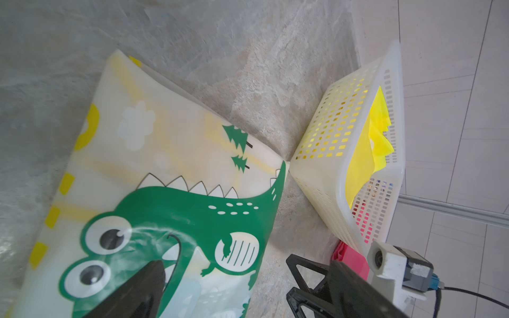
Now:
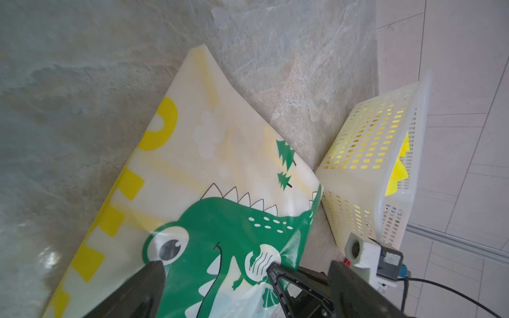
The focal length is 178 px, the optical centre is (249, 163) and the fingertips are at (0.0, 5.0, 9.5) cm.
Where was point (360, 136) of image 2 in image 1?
[329, 122]
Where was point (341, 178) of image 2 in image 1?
[311, 168]
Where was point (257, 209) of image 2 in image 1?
[217, 196]
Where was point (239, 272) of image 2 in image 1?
[207, 260]
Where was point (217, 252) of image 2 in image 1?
[173, 241]
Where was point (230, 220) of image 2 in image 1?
[182, 209]
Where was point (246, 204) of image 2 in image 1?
[201, 193]
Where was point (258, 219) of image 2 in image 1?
[221, 206]
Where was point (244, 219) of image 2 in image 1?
[202, 207]
